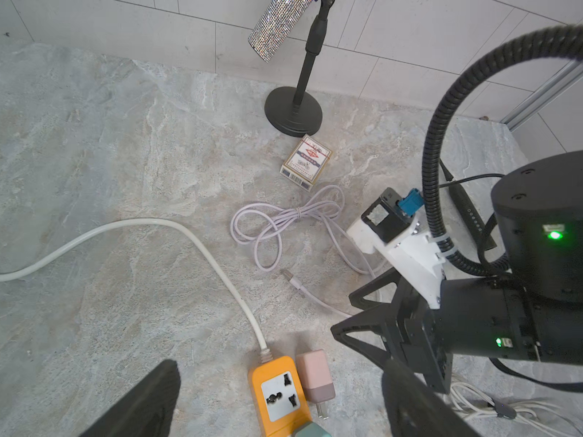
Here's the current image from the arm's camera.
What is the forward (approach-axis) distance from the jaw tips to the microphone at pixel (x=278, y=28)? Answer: Approx. 33.1 centimeters.
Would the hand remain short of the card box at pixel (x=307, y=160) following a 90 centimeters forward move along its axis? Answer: Nope.
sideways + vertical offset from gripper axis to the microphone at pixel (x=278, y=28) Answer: 0.5 centimeters left, then 16.3 centimeters up.
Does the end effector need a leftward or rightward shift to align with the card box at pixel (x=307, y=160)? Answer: Right.
